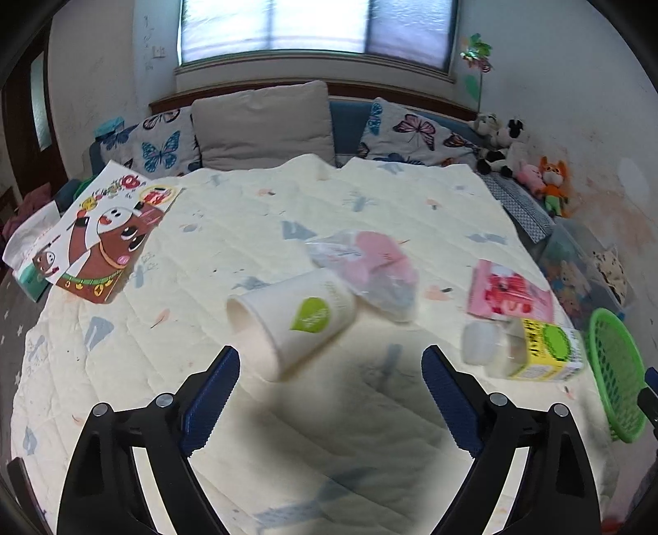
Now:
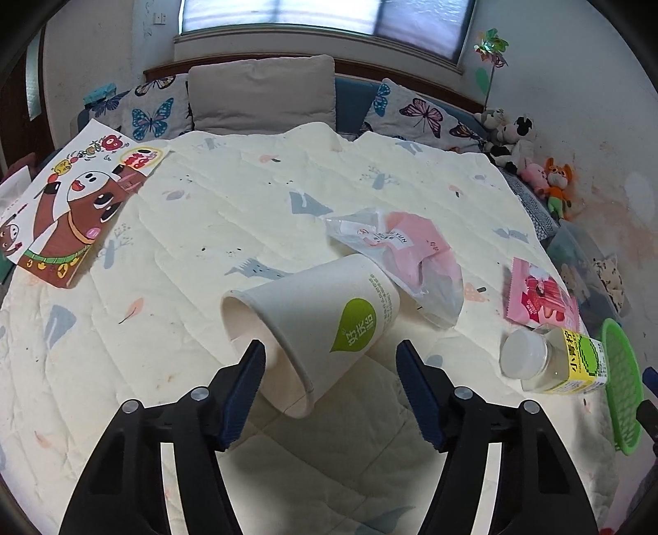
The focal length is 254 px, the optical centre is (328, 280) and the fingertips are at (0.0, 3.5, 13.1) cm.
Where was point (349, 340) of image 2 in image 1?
[306, 324]
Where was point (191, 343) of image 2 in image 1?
[206, 339]
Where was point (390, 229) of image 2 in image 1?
[353, 246]
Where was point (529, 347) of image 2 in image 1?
[482, 335]
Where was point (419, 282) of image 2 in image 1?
[369, 286]
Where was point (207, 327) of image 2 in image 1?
[218, 327]
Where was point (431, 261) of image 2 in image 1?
[387, 268]
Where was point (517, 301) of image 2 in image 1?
[480, 297]
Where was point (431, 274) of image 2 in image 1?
[383, 279]
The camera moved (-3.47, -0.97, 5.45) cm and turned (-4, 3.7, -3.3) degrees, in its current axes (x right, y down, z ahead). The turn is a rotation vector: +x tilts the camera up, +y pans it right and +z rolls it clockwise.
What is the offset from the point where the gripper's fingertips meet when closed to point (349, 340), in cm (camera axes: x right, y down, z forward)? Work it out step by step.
Match in image 1: (306, 324)
Lens distortion: small
Corrected for the turn = (306, 324) rotated by (4, -3.7, 3.3) degrees = (288, 304)
Shift in x = 288 - 349 = -61 px
Pixels from centre = 288 - 328 = -40 px
Depth = (focal length · move right - pixels from centre · move ahead) / shift = (254 · (-3.47) - (-40) · 5.45) / (-61) = (-881.38 - (-218)) / (-61) = -663.38 / (-61) = 10.9 cm
Right of the camera = (x - centre x) · depth / focal length = (349 - 328) · 10.9 / 254 = 0.9 cm
Down from the camera = (y - centre y) · depth / focal length = (340 - 280) · 10.9 / 254 = 2.6 cm
Offset = (right, down, depth) - fingertips = (0.9, 2.6, 10.9) - (0.0, 3.5, 13.1) = (0.9, -0.9, -2.2) cm
Would the fingertips close on that exact spot? maybe
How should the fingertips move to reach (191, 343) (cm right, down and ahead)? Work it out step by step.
Match in image 1: (206, 339)
Lens distortion: large, but it has little effect on this depth
Corrected for the turn = (206, 339) rotated by (4, -3.7, 3.3) degrees = (184, 315)
Shift in y = 315 - 343 = -28 px
Pixels from centre = 315 - 280 = 35 px
Depth = (focal length · move down - pixels from centre · move ahead) / shift = (254 · (-0.97) - 35 · 5.45) / (-28) = (-246.38 - 190.75) / (-28) = -437.13 / (-28) = 15.6 cm
Right of the camera ≈ -9.7 cm
Down from the camera ≈ 4.5 cm
Offset = (right, down, depth) - fingertips = (-9.7, 4.5, 15.6) - (0.0, 3.5, 13.1) = (-9.7, 1.0, 2.5) cm
Would the fingertips close on that exact spot? no
